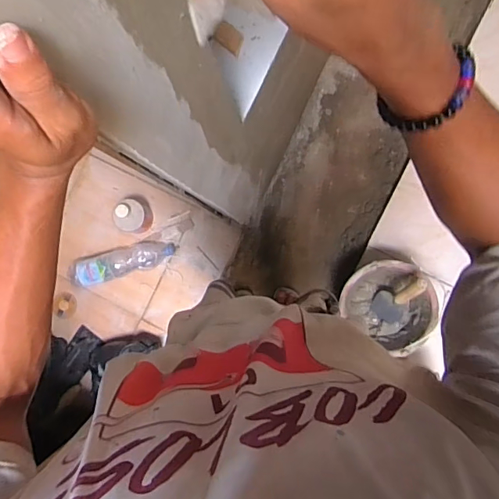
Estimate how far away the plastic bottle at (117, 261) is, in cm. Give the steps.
Edges: (71, 276), (176, 247)
True size ≈ 34.7 cm
Size in pixels = √((176 − 71)² + (276 − 247)²) = 109 px
Focal length ≈ 450 px
Distance = focal length × true size ÷ size in pixels = 450 × 34.7 ÷ 109 = 143.3 cm
